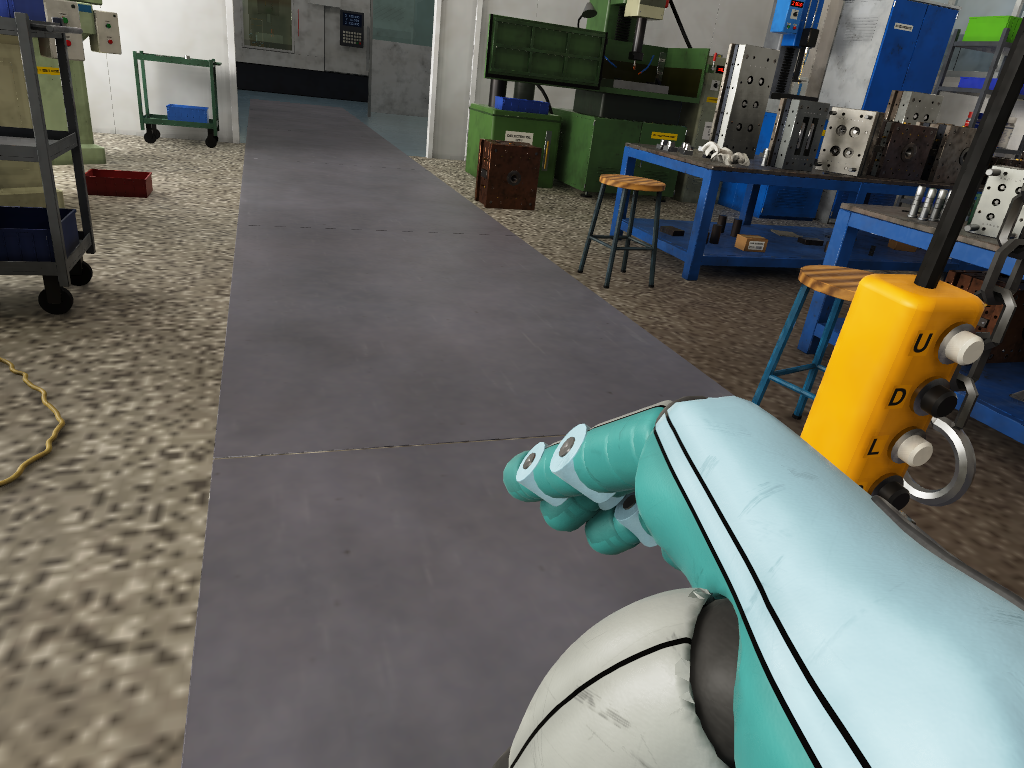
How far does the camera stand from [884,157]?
11.903ft

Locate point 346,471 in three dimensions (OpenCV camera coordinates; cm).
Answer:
(-36.7, 19.4, 151.5)

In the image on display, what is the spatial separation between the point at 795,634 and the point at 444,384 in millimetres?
1922

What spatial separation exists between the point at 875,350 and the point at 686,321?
2479mm

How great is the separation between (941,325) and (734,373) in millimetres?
2018

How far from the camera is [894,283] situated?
39.6 centimetres

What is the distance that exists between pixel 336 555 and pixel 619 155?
4.890 metres

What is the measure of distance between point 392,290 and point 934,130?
305.2 centimetres

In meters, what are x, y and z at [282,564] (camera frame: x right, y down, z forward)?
(-0.410, 0.322, 1.219)

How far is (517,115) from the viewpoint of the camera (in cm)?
548.7

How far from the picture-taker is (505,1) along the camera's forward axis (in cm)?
643.6

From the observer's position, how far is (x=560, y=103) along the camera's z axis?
7007 millimetres

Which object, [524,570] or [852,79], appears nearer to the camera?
[524,570]

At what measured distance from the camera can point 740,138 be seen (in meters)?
3.751

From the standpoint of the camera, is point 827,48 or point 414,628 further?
point 827,48

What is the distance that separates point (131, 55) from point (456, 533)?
6.122 metres

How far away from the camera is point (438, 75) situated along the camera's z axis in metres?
6.523

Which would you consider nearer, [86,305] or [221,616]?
[221,616]

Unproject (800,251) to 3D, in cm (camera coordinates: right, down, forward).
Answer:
(160.5, -73.7, 379.8)

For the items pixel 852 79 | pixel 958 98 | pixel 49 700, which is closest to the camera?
pixel 49 700

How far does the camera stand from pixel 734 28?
7.259 metres

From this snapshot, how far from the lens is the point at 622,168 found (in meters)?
4.012

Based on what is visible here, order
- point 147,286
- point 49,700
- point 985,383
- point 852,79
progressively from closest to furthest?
point 49,700
point 985,383
point 147,286
point 852,79
